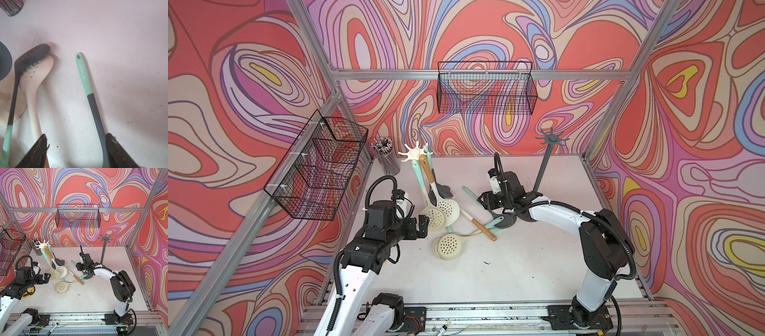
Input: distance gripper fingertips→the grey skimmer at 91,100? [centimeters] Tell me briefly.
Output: My estimate: 11.6 cm.
